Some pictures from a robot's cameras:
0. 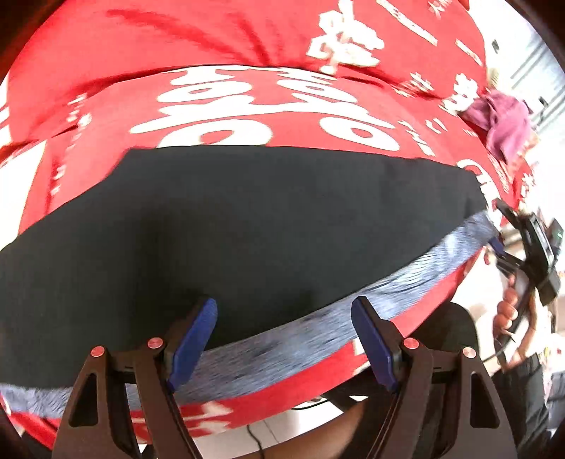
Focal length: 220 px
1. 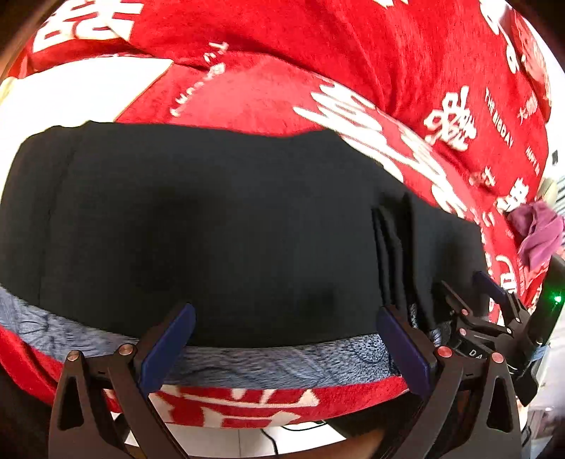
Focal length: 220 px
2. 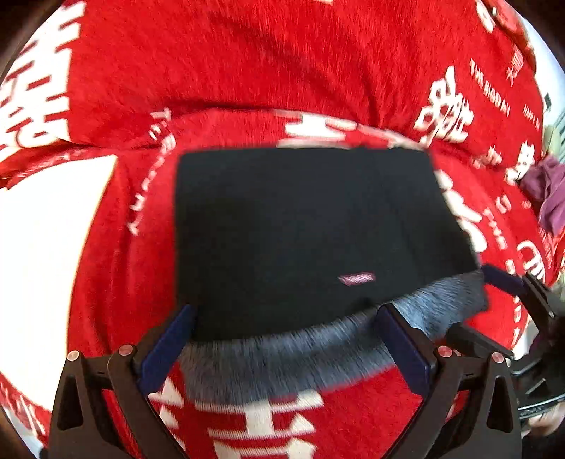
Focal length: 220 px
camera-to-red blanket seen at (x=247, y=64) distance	21.3 centimeters
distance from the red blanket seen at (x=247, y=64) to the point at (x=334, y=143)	17.0 centimeters
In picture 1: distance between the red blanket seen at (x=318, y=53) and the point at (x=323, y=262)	39.3 centimeters
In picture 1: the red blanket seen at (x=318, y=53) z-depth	29.3 centimeters
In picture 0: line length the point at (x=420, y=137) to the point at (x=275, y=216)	39.2 centimeters
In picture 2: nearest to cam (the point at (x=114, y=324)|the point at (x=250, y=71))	the point at (x=114, y=324)
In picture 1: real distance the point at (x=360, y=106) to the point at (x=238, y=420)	51.7 centimeters
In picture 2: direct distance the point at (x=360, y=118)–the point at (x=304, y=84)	12.8 centimeters
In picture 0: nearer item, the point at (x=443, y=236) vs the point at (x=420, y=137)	the point at (x=443, y=236)
